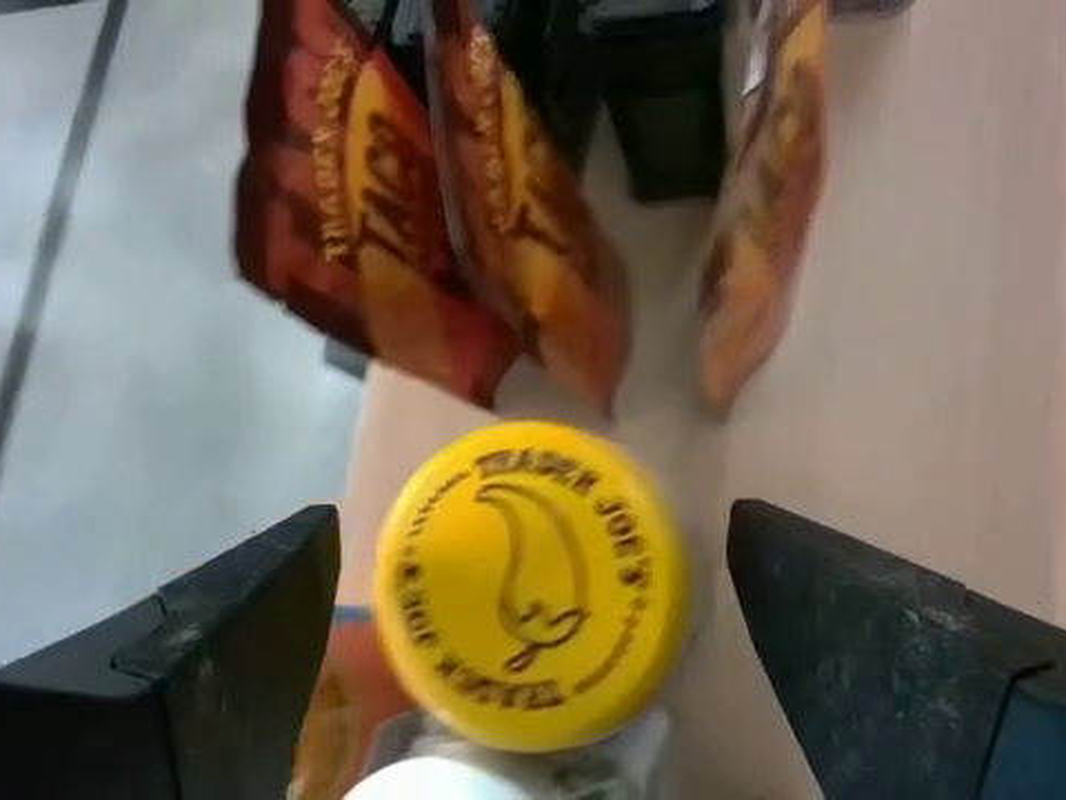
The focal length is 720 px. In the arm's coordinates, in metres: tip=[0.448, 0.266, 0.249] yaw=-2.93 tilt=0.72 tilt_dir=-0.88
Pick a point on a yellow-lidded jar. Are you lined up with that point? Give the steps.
Yellow-lidded jar: pixel (531, 583)
Spot straight below the gripper: (539, 531)
Offset right in the picture ≈ -0.002 m
Offset up in the picture ≈ -0.008 m
Picture right, in the arm's axes = (cos(yaw), sin(yaw)) = (cos(-2.93), sin(-2.93)) = (-0.978, -0.210)
Picture up, in the arm's axes = (-sin(yaw), cos(yaw)) = (0.210, -0.978)
Move = offset right × picture right + offset up × picture up = -0.002 × (-0.978, -0.210) + (-0.008) × (0.210, -0.978) = (0.000, 0.008) m
Target = tip + move = (0.448, 0.266) + (0.000, 0.008) = (0.448, 0.274) m
Distance to move = √(0.000² + 0.008²) = 0.008 m
Lined up (within 0.02 m)? 0.008 < 0.02, so yes
